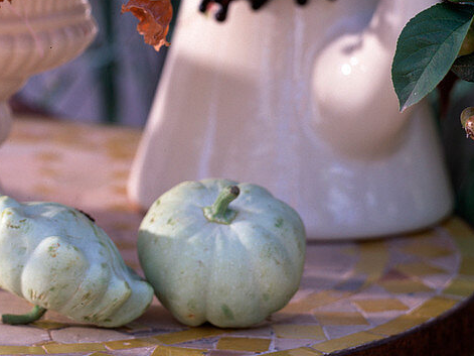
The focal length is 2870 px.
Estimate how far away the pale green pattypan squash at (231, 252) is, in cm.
152.8
